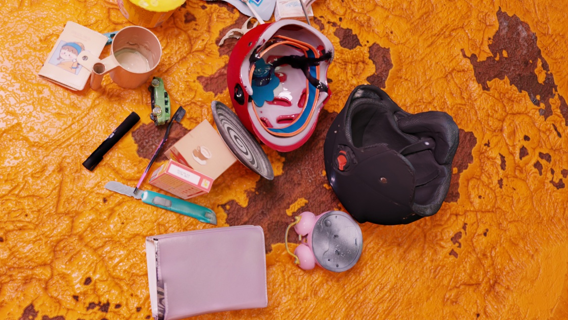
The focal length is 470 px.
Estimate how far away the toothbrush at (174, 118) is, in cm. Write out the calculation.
Edge pixels: (184, 109), (133, 191)
Actual size parallel to the image plane ≈ 17.7 cm
Size in pixels = sqrt((184 - 133)^2 + (191 - 109)^2) = 97 px
Depth = focal length * actual size / size in pixels = 470 * 17.7 / 97 = 85.8 cm
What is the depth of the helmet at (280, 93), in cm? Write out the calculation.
Edge pixels: (281, 19), (281, 151)
Actual size parallel to the image plane ≈ 25.4 cm
Size in pixels = 151 - 19 = 132 px
Depth = focal length * actual size / size in pixels = 470 * 25.4 / 132 = 90.4 cm
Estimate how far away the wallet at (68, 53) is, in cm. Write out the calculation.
Edge pixels: (87, 27), (59, 84)
Actual size parallel to the image plane ≈ 11.2 cm
Size in pixels = sqrt((87 - 59)^2 + (84 - 27)^2) = 64 px
Depth = focal length * actual size / size in pixels = 470 * 11.2 / 64 = 82.2 cm
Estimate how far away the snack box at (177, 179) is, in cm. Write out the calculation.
Edge pixels: (156, 169), (208, 192)
Actual size parallel to the image plane ≈ 9.6 cm
Size in pixels = sqrt((208 - 156)^2 + (192 - 169)^2) = 57 px
Depth = focal length * actual size / size in pixels = 470 * 9.6 / 57 = 79.2 cm
